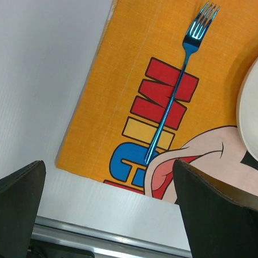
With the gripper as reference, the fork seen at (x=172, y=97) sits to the right.
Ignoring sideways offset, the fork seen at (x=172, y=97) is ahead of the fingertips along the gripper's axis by 15.2 centimetres.
